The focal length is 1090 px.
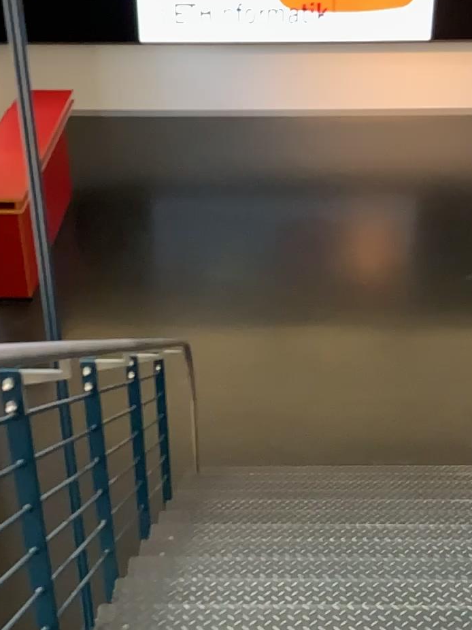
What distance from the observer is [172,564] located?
3.74 metres

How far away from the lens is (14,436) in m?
2.56

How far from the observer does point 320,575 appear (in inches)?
140

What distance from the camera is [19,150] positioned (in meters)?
2.86

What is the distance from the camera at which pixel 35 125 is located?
2890 mm

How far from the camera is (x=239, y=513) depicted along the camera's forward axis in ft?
15.0

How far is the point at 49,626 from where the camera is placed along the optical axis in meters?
2.71

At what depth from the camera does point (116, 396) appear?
12.8 feet
